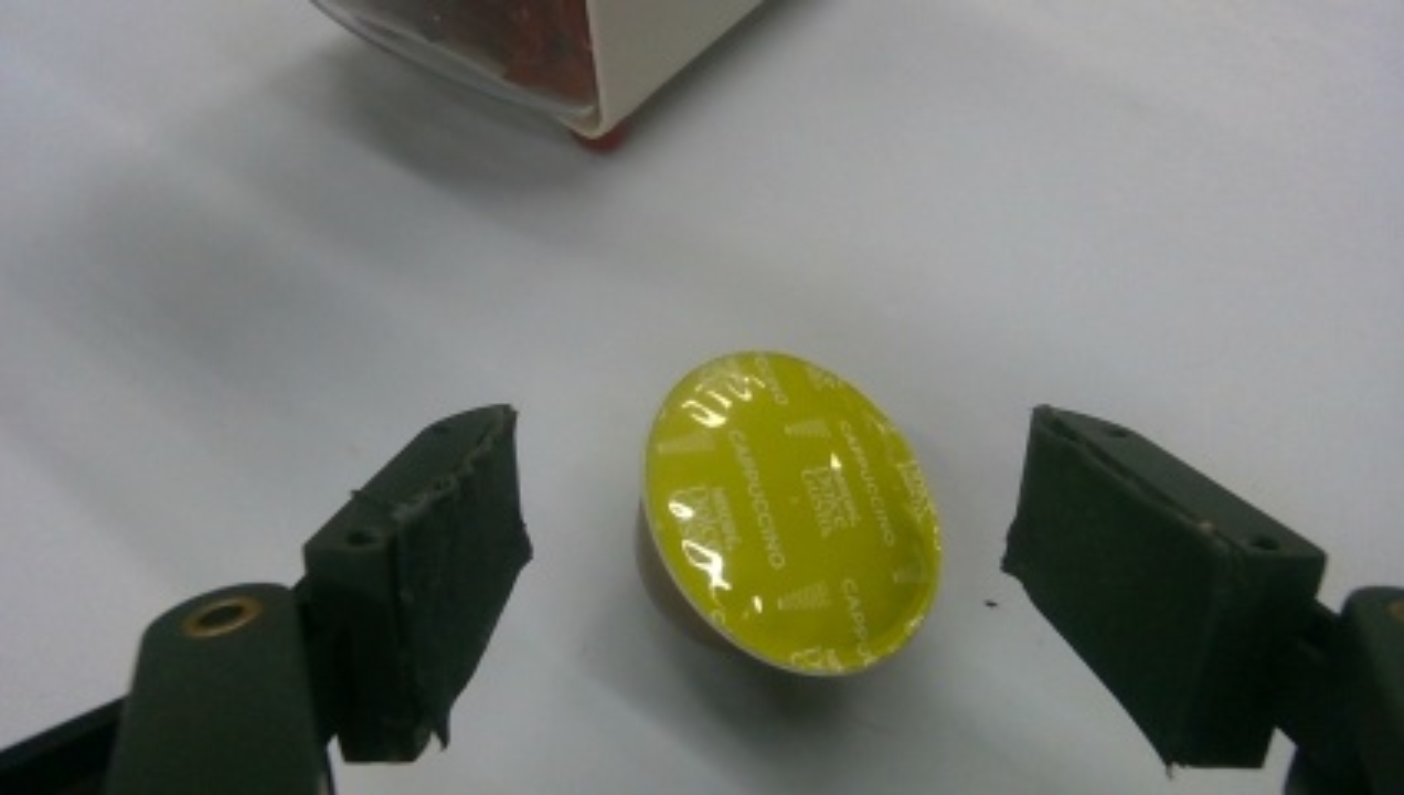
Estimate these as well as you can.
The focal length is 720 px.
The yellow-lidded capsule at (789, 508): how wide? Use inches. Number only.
2.1
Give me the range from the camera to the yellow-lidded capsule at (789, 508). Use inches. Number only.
4.5
